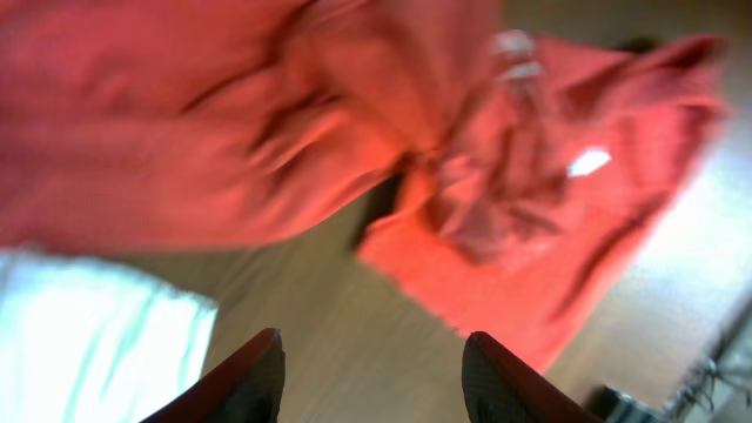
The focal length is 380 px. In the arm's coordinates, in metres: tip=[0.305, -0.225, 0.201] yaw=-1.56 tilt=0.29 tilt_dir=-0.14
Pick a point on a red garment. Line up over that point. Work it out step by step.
Red garment: at (207, 118)
Where the gripper would land: (362, 215)
Gap right in the picture ≈ -0.115 m
Gap up in the picture ≈ 0.074 m
Picture right, in the arm's axes = (cos(yaw), sin(yaw)) = (cos(-1.56), sin(-1.56)) = (0.011, -1.000)
Picture up, in the arm's axes = (-sin(yaw), cos(yaw)) = (1.000, 0.011)
Move = gap right × picture right + gap up × picture up = -0.115 × (0.011, -1.000) + 0.074 × (1.000, 0.011) = (0.073, 0.116) m
Goal = tip + move = (0.305, -0.225) + (0.073, 0.116) = (0.378, -0.109) m
Distance to move = √(0.073² + 0.116²) = 0.137 m
Lined up before moving (within 0.02 m)? 0.137 ≥ 0.02, so no
